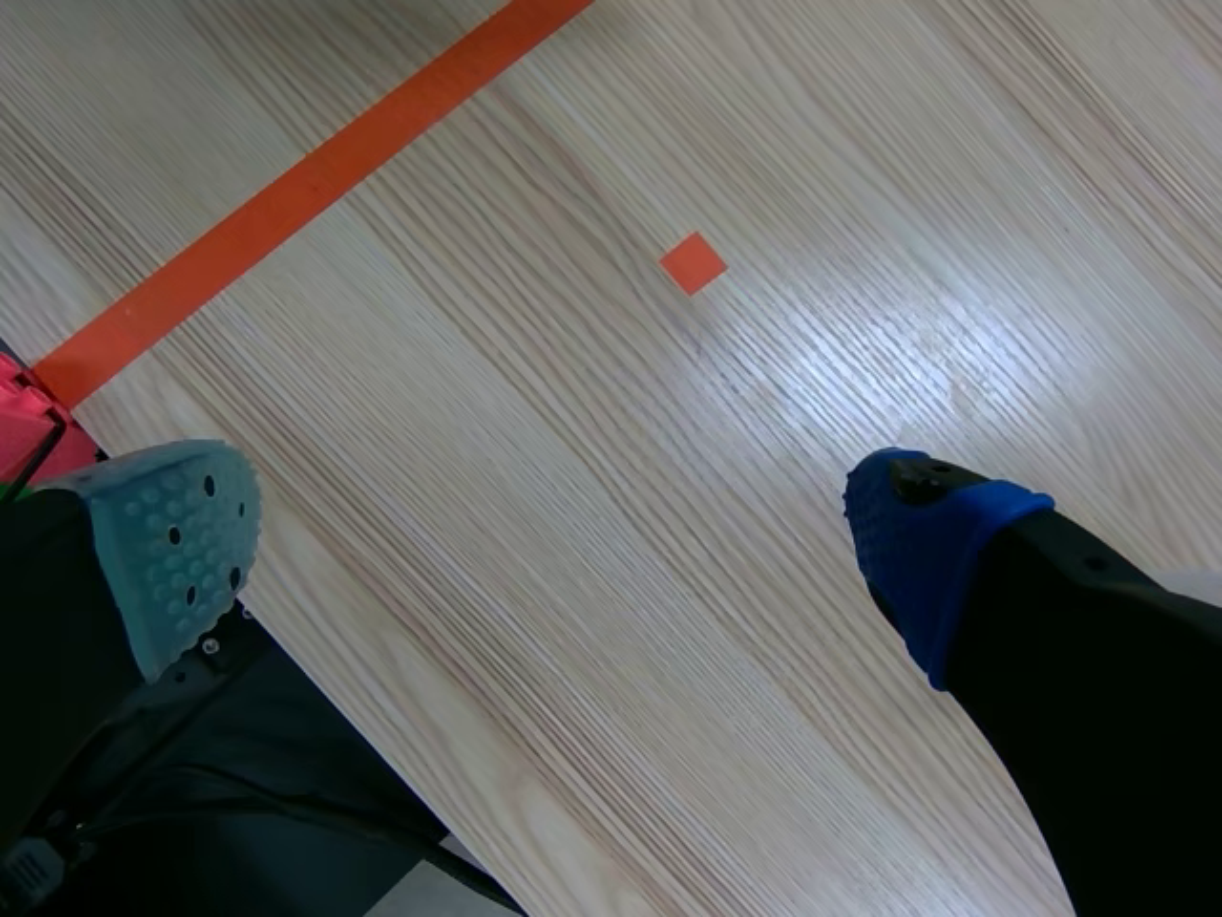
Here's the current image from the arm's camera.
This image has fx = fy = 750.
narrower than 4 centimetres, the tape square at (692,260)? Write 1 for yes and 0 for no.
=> 1
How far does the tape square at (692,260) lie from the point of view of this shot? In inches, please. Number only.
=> 11.7
